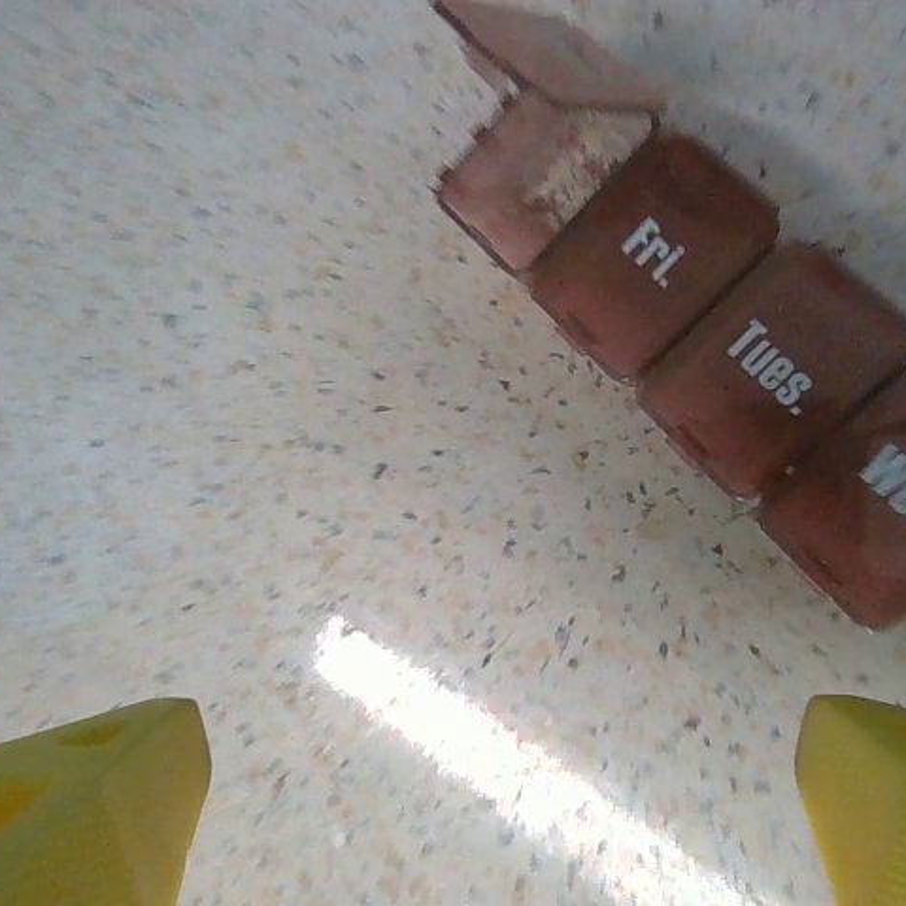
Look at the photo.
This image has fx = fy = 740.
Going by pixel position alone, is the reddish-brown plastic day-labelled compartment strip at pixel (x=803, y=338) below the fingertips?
no
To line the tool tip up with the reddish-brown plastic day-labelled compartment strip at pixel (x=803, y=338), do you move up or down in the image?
up
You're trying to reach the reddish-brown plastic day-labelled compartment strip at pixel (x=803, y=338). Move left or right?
right
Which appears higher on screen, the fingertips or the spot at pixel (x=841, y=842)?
the fingertips
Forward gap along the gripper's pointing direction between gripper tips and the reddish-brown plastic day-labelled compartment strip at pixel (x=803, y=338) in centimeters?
4.8
